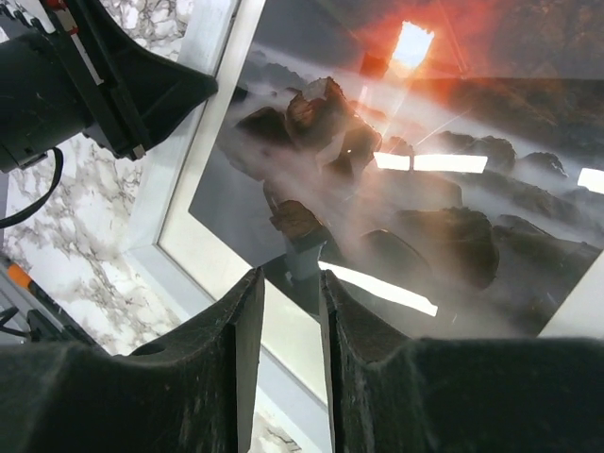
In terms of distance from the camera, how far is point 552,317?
0.177 metres

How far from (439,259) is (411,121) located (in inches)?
3.14

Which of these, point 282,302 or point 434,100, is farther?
point 282,302

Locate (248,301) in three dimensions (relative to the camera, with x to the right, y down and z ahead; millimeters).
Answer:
(-17, 21, 109)

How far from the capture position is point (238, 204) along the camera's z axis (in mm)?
292

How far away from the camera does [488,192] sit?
7.48 inches

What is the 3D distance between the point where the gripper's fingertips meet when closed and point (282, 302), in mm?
126

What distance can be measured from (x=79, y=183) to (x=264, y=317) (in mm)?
316

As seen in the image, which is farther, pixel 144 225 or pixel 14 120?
pixel 144 225

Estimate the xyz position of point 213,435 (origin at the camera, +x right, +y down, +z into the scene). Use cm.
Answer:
(-1.8, 4.0, 7.1)

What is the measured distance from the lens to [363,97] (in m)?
0.228

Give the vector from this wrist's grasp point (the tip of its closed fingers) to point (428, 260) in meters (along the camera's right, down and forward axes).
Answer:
(0.076, -0.002, 0.060)

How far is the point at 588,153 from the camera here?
0.166 m

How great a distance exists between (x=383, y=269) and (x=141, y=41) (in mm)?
330

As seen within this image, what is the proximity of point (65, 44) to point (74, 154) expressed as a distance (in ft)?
1.004

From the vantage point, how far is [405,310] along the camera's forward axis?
0.714 ft

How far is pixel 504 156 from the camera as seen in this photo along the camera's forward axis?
0.608 ft

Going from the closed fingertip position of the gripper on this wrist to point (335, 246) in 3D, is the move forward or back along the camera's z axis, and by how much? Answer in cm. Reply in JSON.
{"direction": "forward", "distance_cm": 9.4}

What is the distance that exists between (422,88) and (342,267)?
0.117 m

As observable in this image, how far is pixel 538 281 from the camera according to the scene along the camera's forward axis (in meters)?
0.179

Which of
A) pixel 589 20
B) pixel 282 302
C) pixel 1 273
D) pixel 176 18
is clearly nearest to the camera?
pixel 589 20

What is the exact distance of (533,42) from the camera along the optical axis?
17.7cm

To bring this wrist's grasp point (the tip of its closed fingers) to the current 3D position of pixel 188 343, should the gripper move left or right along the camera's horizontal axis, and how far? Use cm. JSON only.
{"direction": "left", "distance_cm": 1.9}

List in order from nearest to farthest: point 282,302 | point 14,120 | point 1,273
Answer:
point 14,120 → point 282,302 → point 1,273

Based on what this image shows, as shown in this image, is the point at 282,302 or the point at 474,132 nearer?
the point at 474,132

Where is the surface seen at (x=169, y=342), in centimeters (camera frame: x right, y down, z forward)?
(-2.9, 2.4, 7.9)

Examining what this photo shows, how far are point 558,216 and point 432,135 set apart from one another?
74 mm
